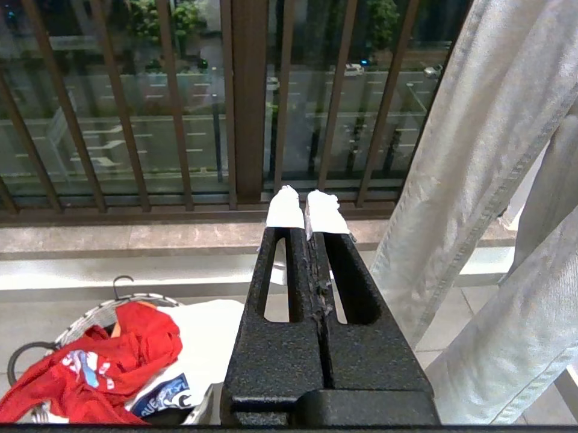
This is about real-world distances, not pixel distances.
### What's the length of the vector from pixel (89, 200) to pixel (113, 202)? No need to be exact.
roughly 7 cm

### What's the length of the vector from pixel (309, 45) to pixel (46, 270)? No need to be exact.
roughly 100 cm

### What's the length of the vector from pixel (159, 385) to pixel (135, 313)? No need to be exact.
roughly 18 cm

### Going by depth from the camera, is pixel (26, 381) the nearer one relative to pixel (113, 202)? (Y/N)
Y

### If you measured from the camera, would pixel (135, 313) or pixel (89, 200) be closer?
pixel (135, 313)

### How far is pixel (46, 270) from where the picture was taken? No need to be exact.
roughly 116 cm

